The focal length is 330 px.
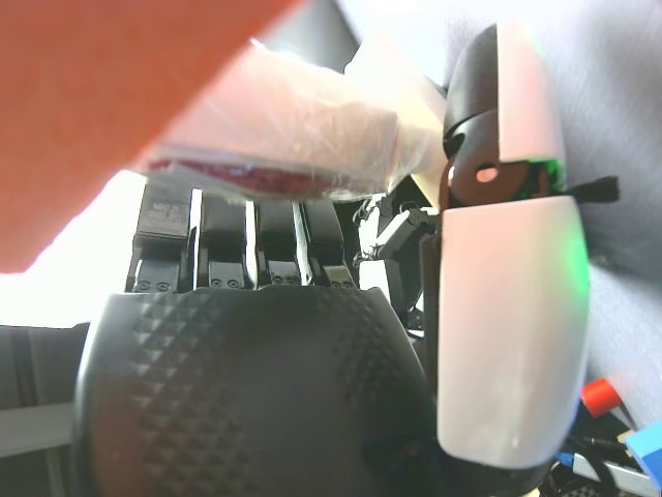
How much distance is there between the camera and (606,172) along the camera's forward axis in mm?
120

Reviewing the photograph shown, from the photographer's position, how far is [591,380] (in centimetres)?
35.5

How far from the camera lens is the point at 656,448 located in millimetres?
167

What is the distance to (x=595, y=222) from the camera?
15.0 cm
